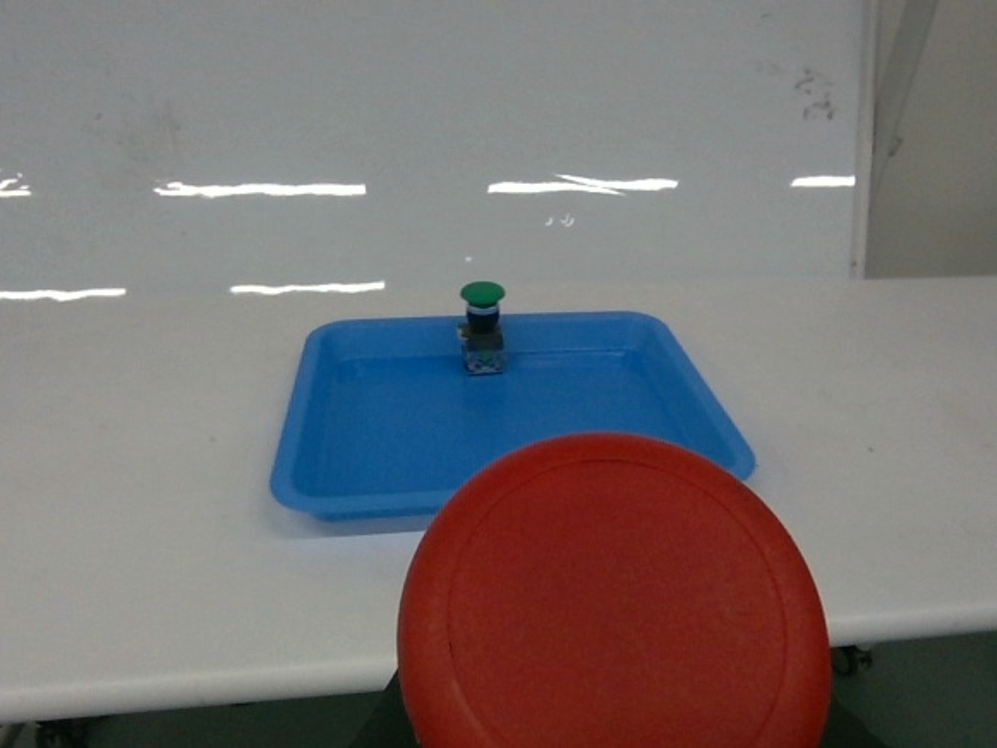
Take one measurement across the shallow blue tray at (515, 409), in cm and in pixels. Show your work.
Physical size ~ 32.6 cm
Edge pixels: (285, 423), (714, 397)
Apparent size = sqrt((714 - 285)**2 + (423 - 397)**2) = 430 px
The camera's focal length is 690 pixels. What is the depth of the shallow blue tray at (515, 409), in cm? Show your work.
Depth = focal length * physical size / apparent size = 690 * 32.6 / 430 = 52.3 cm
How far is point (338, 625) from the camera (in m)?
0.390
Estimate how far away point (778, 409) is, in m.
0.584
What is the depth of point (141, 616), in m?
0.393
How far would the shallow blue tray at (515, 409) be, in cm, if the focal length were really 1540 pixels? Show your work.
Depth = focal length * physical size / apparent size = 1540 * 32.6 / 430 = 116.8 cm
